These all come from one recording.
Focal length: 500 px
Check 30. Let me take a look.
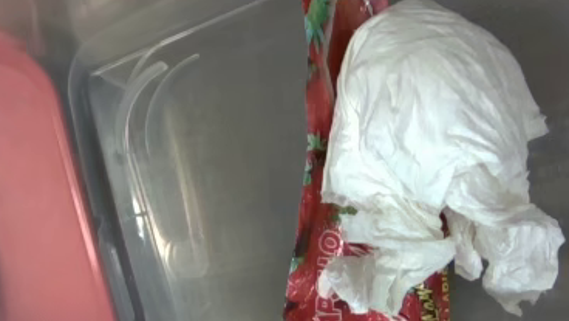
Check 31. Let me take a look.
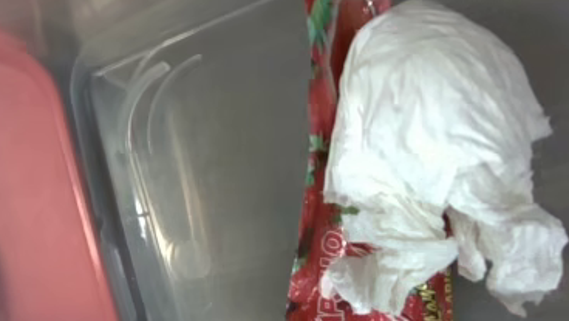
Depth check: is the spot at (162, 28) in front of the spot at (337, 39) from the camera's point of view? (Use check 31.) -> nope
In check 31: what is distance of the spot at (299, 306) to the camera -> Maybe 16.1 centimeters.
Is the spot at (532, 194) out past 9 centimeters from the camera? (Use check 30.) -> yep
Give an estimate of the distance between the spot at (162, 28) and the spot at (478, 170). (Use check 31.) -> roughly 12.3 centimeters
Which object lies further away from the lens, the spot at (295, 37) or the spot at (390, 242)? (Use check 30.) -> Looks like the spot at (295, 37).
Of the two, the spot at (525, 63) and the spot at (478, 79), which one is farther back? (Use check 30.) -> The spot at (525, 63) lies farther out.
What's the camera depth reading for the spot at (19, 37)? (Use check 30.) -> Around 20.4 centimeters.
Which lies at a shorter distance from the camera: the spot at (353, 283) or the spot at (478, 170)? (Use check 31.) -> Looks like the spot at (478, 170).
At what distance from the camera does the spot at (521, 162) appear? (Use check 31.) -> The depth is 12.7 centimeters.
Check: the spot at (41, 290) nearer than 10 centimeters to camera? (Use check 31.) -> nope
